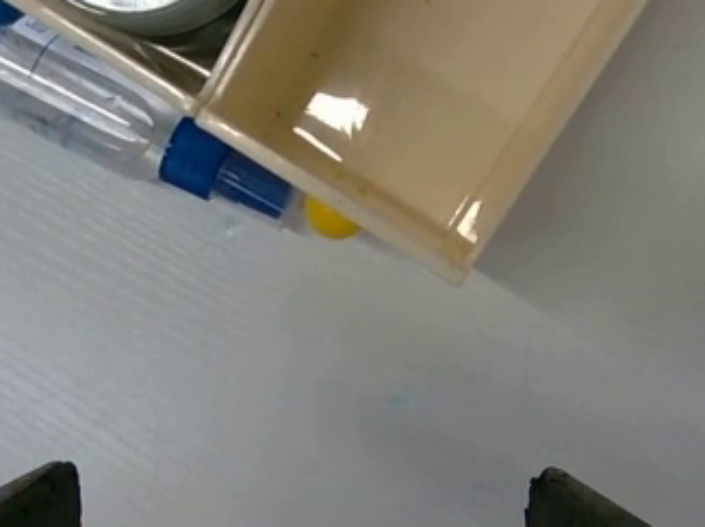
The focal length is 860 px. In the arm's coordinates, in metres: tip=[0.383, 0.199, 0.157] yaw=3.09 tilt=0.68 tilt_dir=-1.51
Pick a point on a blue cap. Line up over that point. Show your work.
Blue cap: pixel (200, 163)
Spot straight below the gripper: (356, 351)
Error right in the image ~ -0.044 m
Error up in the image ~ 0.060 m
Image right, in the arm's axes = (cos(yaw), sin(yaw)) = (cos(3.09), sin(3.09)) = (-0.999, 0.052)
Image up, in the arm's axes = (-sin(yaw), cos(yaw)) = (-0.052, -0.999)
Move = error right * image right + error up * image up = -0.044 * (-0.999, 0.052) + 0.060 * (-0.052, -0.999) = (0.041, -0.062) m
Goal = tip + move = (0.383, 0.199) + (0.041, -0.062) = (0.424, 0.137) m
Length of the move = sqrt(0.041**2 + (-0.062)**2) = 0.074 m
Already lined up (within 0.02 m)? 0.074 >= 0.02, so no
